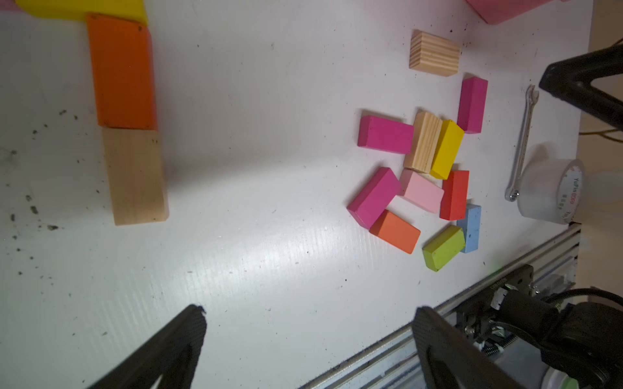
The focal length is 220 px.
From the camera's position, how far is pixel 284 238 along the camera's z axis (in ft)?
0.676

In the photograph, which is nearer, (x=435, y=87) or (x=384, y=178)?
(x=384, y=178)

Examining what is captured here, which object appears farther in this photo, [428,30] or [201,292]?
[428,30]

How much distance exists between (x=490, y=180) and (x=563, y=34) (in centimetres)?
25.7

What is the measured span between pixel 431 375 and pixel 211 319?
0.174 m

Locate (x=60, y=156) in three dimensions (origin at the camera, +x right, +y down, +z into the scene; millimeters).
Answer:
(-160, -22, 139)

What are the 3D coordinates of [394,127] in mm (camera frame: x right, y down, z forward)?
(86, -62, 221)

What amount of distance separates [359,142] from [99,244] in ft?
0.738

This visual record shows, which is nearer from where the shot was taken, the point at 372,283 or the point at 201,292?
the point at 201,292

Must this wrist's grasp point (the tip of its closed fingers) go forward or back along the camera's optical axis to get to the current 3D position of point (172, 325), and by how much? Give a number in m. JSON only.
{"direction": "back", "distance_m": 0.017}

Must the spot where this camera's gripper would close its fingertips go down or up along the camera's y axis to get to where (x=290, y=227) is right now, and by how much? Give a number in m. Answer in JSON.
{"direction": "up", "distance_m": 0.020}

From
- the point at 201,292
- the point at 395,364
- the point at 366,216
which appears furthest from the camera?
the point at 395,364

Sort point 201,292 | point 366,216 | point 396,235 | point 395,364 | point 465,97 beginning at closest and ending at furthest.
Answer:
1. point 201,292
2. point 366,216
3. point 396,235
4. point 465,97
5. point 395,364

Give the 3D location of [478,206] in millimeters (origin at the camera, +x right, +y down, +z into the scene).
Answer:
(228, 17, 295)

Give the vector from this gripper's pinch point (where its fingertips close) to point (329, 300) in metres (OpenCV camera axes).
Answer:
(0.021, 0.058, 0.140)

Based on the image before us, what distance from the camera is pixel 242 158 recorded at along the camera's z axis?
182mm

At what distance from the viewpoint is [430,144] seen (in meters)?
0.244

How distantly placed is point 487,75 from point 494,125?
65 millimetres

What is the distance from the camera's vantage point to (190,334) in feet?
0.276

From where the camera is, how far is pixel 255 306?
0.204 meters

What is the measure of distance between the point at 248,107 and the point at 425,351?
0.182m

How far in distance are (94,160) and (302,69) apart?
0.166 metres

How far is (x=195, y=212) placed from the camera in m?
0.173

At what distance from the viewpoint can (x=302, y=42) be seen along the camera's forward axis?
0.188m

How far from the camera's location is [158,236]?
16.5cm

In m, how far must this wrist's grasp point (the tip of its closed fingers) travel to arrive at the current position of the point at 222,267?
0.119

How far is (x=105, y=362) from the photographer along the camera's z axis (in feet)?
0.534
